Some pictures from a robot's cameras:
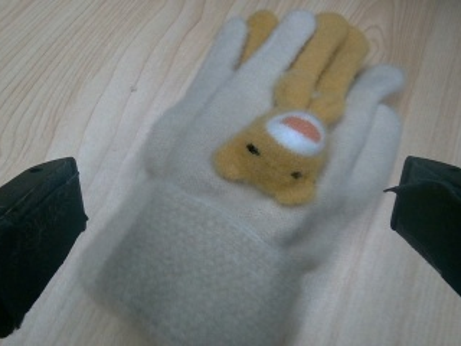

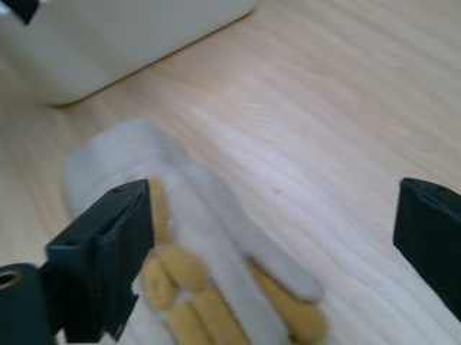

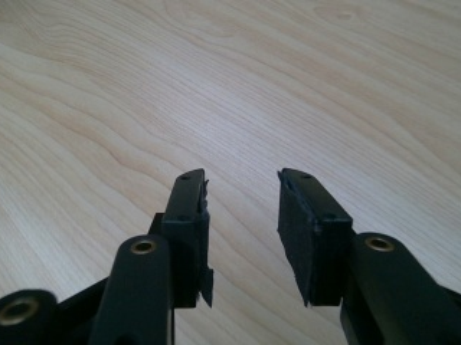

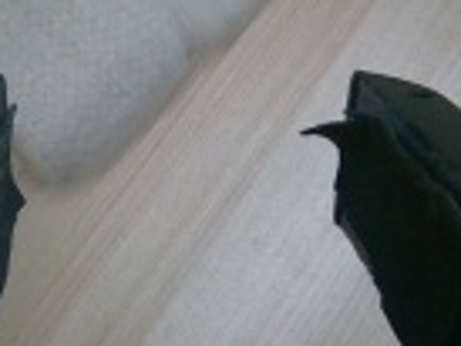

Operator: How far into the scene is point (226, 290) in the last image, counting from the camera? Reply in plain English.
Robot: The image puts point (226, 290) in the last image at a depth of 0.204 metres.
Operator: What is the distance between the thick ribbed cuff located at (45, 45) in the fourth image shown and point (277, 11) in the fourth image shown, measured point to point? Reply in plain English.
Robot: The distance of the thick ribbed cuff located at (45, 45) in the fourth image shown from point (277, 11) in the fourth image shown is about 0.074 metres.
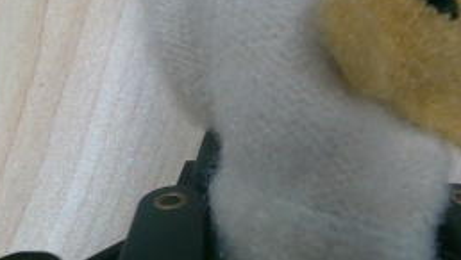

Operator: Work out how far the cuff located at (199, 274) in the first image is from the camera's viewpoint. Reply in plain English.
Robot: The cuff located at (199, 274) in the first image has a depth from the camera of 0.106 metres.
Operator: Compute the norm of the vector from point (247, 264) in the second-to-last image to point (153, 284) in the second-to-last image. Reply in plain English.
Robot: Point (247, 264) in the second-to-last image and point (153, 284) in the second-to-last image sit about 0.027 metres from each other.
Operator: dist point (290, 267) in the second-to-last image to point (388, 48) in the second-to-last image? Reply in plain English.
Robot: Between point (290, 267) in the second-to-last image and point (388, 48) in the second-to-last image, the distance is 0.073 metres.
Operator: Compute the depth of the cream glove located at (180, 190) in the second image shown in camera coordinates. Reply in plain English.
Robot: The depth of the cream glove located at (180, 190) in the second image shown is 0.198 metres.
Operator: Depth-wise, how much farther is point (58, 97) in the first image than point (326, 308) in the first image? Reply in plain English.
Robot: Taking point (326, 308) in the first image as the reference, point (58, 97) in the first image is farther away by 0.028 metres.
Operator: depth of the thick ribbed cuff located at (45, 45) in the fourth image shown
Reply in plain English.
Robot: The depth of the thick ribbed cuff located at (45, 45) in the fourth image shown is 0.180 metres.
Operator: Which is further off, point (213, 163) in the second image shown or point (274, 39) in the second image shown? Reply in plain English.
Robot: Of point (213, 163) in the second image shown and point (274, 39) in the second image shown, the more distant from the viewpoint is point (274, 39) in the second image shown.
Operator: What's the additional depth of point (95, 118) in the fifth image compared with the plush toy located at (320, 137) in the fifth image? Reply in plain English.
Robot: The depth of point (95, 118) in the fifth image exceeds that of the plush toy located at (320, 137) in the fifth image by 0.055 metres.
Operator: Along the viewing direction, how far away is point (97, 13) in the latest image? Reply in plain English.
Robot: The range from the camera to point (97, 13) in the latest image is 0.126 metres.
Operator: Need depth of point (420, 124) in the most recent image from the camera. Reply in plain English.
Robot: Point (420, 124) in the most recent image appears at a camera distance of 0.068 metres.
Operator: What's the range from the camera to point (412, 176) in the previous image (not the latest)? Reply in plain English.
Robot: From the lens, point (412, 176) in the previous image (not the latest) is about 0.094 metres away.
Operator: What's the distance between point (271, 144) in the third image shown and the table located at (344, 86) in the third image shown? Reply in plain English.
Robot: The estimated distance from the table located at (344, 86) in the third image shown to point (271, 144) in the third image shown is 0.066 metres.
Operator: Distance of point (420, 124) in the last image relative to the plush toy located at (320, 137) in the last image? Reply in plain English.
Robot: The segment joining the plush toy located at (320, 137) in the last image and point (420, 124) in the last image has a length of 0.020 metres.
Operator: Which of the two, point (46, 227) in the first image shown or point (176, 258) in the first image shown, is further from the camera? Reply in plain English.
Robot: Of point (46, 227) in the first image shown and point (176, 258) in the first image shown, the more remote from the camera is point (176, 258) in the first image shown.
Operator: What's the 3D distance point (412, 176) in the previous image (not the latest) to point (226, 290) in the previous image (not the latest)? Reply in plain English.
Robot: The distance separating point (412, 176) in the previous image (not the latest) and point (226, 290) in the previous image (not the latest) is roughly 0.117 metres.
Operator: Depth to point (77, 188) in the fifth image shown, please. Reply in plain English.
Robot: In camera coordinates, point (77, 188) in the fifth image shown has a depth of 0.115 metres.
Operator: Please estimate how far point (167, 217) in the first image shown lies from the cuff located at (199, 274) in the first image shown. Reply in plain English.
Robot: The Euclidean distance from point (167, 217) in the first image shown to the cuff located at (199, 274) in the first image shown measures 0.023 metres.
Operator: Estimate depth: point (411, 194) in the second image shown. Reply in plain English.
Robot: The estimated depth of point (411, 194) in the second image shown from the camera is 0.084 metres.
